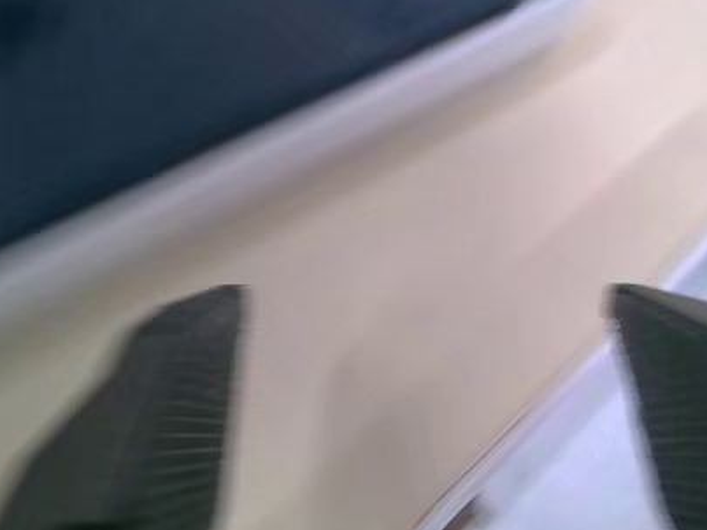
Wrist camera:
What's the depth to pixel (597,244) (millimeters)?
Depth: 157 mm.
What's the depth to pixel (353,522) (millimeters)?
Depth: 127 mm.
What's the depth to pixel (499,490) (millimeters)?
Depth: 131 mm.
What's the depth to pixel (483,469) (millimeters)?
Depth: 132 mm.
What's the depth to pixel (676,481) (millimeters)?
Depth: 81 mm.
What's the depth to pixel (307,120) (millimeters)?
Depth: 136 mm.
Report the depth value at pixel (525,209). (Unit: millimeters)
159 mm, roughly.
For the log: distance between pixel (525,209) and pixel (597,244) (millimeters)?
Just about 18 mm.
